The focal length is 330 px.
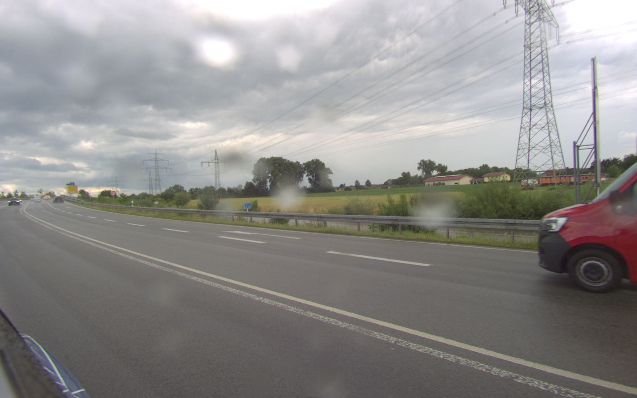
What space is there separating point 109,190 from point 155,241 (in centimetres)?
3815

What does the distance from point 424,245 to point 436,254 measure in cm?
202

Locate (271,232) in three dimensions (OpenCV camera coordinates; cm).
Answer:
(-191, 156, 1509)

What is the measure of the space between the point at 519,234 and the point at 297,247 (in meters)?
7.01

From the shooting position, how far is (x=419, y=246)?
10.2 m

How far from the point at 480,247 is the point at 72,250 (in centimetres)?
1233

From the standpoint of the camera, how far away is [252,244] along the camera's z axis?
36.0 feet

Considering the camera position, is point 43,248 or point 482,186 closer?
point 43,248

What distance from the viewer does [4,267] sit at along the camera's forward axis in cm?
762

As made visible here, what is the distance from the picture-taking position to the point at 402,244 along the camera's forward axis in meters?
10.8

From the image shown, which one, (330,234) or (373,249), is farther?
(330,234)

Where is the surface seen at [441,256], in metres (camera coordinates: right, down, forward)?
(3.28, 1.46, 8.51)

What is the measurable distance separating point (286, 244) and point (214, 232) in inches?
236

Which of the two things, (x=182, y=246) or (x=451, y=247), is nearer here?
(x=451, y=247)

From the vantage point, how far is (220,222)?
21.5 metres

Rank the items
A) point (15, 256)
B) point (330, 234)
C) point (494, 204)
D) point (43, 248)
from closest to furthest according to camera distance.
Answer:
point (15, 256) → point (43, 248) → point (330, 234) → point (494, 204)

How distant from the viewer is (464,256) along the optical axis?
8225 mm

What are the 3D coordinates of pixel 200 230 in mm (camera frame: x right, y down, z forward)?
(-5709, 1596, 16740)

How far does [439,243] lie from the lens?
10.8m

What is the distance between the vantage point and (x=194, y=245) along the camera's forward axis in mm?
11046

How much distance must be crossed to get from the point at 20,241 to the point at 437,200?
3641 cm

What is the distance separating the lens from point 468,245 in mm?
10530

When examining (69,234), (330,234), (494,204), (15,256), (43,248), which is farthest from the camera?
(494,204)
